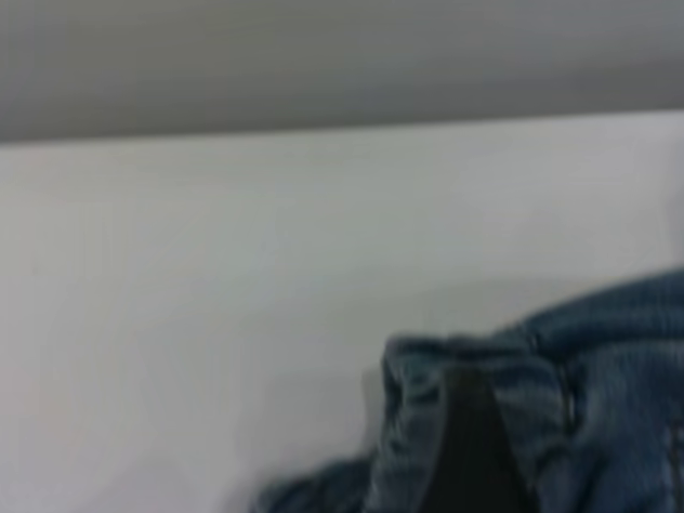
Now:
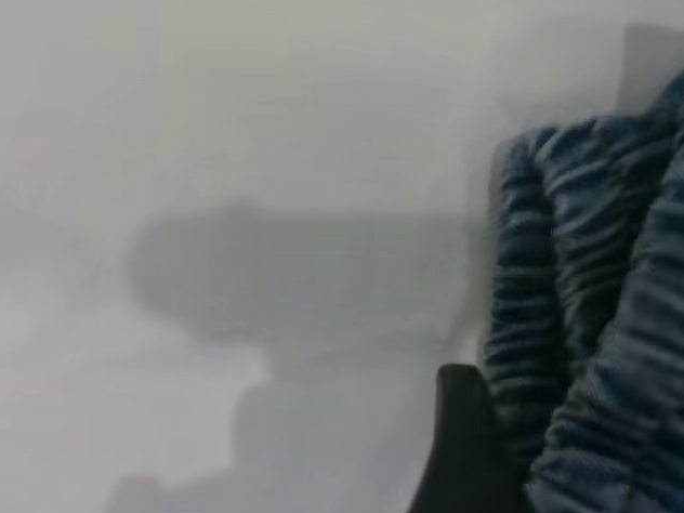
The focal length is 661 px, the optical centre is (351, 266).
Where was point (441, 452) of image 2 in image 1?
on the gripper
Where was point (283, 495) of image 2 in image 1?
out of view
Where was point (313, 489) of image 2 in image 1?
out of view
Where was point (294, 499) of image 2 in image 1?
out of view
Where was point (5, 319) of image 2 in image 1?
out of view
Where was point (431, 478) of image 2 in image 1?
on the gripper
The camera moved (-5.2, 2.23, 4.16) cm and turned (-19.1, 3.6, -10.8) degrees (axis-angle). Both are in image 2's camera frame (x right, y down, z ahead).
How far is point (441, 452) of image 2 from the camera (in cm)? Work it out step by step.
Match in image 1: it moves with the camera, so can't triangulate
Depth: about 9.3 cm
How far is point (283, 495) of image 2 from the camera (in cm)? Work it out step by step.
Match in image 1: out of view, so can't triangulate
Depth: about 18.4 cm
